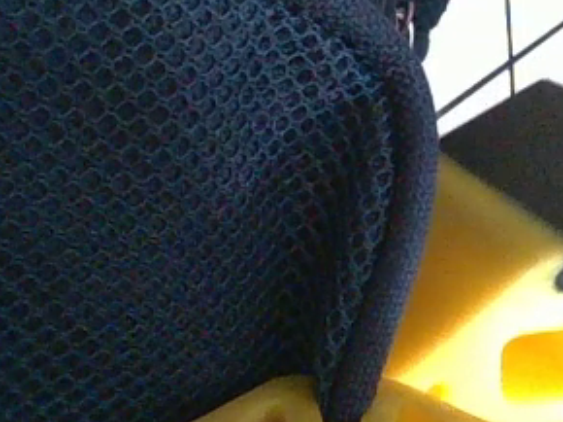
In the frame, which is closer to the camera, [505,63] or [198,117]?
[198,117]

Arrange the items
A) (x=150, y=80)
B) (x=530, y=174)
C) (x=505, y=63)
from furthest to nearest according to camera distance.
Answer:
(x=505, y=63) > (x=530, y=174) > (x=150, y=80)

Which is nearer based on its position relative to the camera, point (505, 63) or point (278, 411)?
point (278, 411)

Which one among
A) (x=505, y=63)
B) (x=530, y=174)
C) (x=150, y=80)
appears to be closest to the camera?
(x=150, y=80)

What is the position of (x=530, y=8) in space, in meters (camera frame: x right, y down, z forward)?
(0.114, -0.092, 0.339)

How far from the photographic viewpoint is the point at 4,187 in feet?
0.246

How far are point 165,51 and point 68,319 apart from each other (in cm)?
2.9

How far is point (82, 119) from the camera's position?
0.075 metres

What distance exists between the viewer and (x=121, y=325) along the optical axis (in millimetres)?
83

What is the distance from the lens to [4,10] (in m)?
0.069

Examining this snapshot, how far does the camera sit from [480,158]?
0.108 m

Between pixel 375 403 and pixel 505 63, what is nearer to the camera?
pixel 375 403

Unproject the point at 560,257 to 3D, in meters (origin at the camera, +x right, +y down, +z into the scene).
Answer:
(0.032, 0.005, 0.086)

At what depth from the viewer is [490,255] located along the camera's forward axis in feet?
0.301

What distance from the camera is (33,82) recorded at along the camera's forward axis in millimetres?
73

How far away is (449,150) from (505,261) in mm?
26

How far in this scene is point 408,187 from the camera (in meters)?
0.082

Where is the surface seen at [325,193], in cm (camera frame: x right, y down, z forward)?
(0.5, -0.2, 8.5)

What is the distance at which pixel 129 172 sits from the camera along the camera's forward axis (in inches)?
3.06

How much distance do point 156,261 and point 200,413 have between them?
0.064ft
